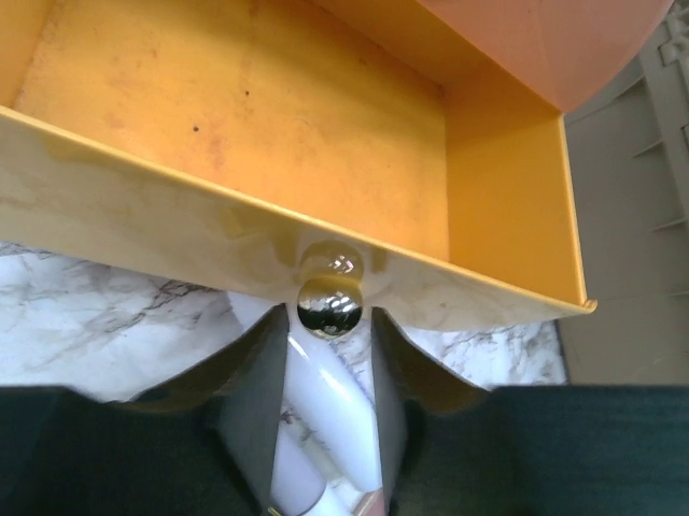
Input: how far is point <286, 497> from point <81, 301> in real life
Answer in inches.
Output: roughly 6.1 inches
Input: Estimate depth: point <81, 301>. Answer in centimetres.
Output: roughly 21.8 centimetres
